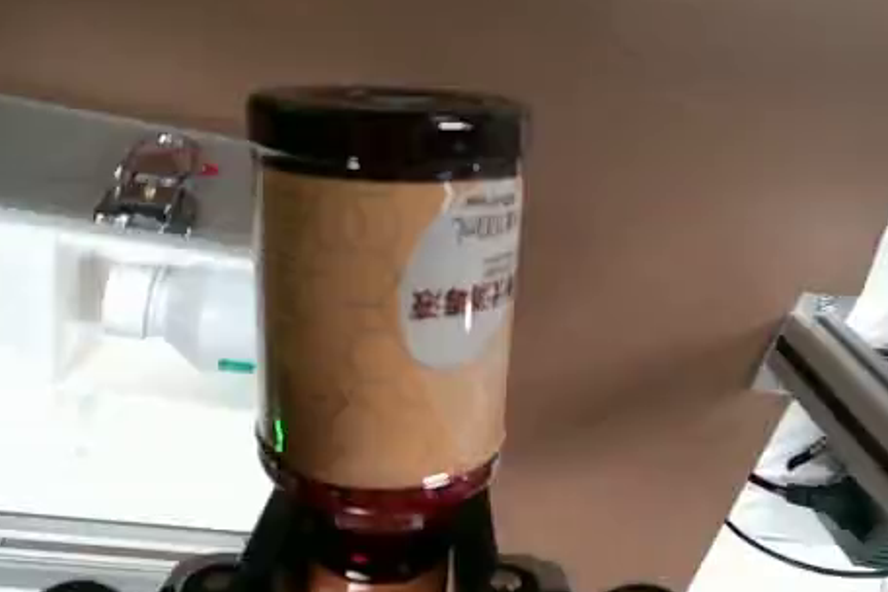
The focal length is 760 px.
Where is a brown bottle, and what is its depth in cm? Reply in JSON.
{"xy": [388, 187], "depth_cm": 10.5}
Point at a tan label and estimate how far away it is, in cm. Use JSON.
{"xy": [388, 279], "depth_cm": 10.9}
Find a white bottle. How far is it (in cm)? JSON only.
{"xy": [201, 304], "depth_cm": 27.3}
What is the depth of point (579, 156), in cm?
39.0
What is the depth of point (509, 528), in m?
0.518
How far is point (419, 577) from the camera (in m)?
0.132
